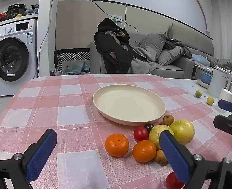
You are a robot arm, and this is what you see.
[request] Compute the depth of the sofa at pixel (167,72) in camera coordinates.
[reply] It's about 137 cm away.
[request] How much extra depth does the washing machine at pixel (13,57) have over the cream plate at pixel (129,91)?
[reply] Depth difference is 62 cm.
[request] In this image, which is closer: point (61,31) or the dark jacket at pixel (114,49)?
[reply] the dark jacket at pixel (114,49)
